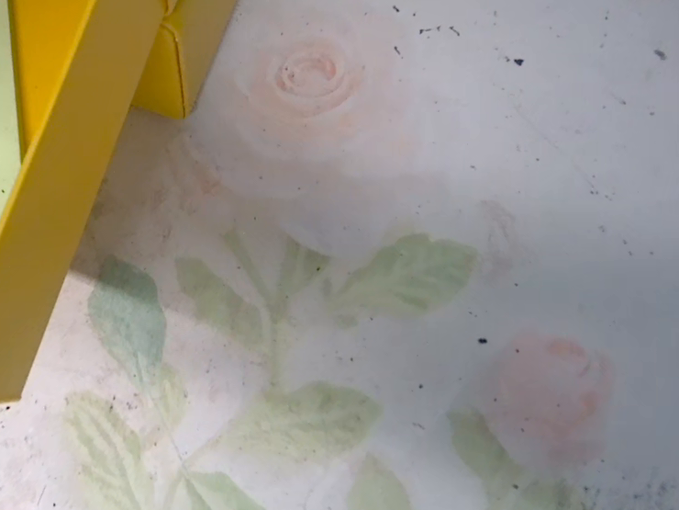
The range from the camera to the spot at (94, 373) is 0.240 m.
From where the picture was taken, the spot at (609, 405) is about 0.276 m away.
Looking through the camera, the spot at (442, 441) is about 0.261 m away.
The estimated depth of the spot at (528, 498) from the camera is 0.262 m.
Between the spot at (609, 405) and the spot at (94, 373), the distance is 0.194 m.
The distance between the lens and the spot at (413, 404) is 0.262 m.
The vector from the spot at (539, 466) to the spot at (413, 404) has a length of 0.046 m.
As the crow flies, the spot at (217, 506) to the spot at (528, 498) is 0.112 m.
